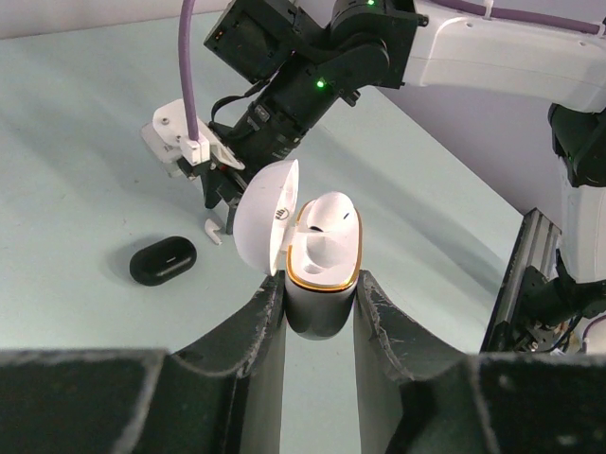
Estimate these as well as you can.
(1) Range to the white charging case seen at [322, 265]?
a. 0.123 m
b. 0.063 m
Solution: a.
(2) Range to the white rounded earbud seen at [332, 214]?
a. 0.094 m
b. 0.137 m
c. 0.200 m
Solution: b.
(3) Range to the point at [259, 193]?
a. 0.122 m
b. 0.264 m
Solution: a.
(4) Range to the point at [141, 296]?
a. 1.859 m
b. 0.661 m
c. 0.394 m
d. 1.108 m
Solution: c.
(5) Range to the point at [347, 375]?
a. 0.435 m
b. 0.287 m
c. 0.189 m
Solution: a.
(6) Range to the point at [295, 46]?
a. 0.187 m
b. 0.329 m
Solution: b.
